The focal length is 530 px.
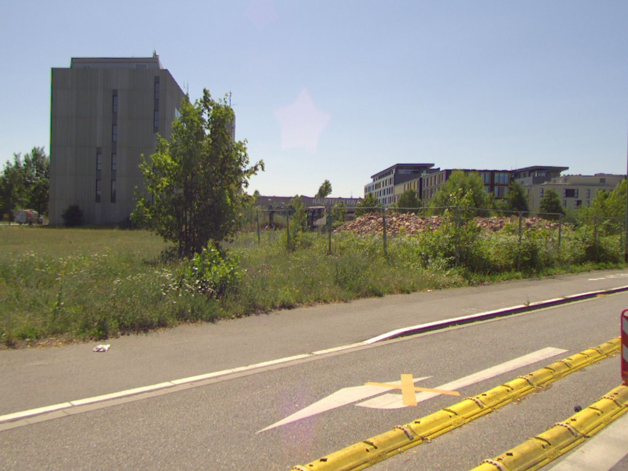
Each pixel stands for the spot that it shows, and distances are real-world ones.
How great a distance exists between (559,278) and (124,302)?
43.6 feet

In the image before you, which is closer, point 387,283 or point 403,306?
point 403,306

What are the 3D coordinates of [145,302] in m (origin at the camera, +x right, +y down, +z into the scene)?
(-2.55, 0.98, 7.87)

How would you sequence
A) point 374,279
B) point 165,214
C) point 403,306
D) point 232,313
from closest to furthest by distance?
1. point 232,313
2. point 403,306
3. point 374,279
4. point 165,214

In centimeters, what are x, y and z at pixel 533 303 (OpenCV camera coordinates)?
(426, 128, 1098)

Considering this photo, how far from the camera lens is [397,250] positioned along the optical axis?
17.3 metres

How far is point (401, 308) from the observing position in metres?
9.67

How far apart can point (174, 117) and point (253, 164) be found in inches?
123

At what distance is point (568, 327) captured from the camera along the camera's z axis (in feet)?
28.6

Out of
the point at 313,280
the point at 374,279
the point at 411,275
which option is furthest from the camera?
the point at 411,275

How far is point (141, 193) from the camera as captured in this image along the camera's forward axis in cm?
1624

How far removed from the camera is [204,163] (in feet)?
53.6

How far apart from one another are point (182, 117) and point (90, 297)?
9.32 m

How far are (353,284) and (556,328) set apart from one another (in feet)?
12.5

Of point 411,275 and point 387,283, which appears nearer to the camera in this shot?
point 387,283

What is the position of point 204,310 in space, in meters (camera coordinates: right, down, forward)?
(-1.71, 1.12, 8.15)

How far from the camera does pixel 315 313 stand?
8879 mm

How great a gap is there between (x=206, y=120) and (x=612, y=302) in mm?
11358

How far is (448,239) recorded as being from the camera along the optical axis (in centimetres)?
1551

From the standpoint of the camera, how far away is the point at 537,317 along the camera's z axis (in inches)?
383

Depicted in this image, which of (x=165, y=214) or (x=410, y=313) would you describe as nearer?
(x=410, y=313)

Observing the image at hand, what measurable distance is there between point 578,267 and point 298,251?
9.77m

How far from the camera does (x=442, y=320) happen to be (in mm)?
8610
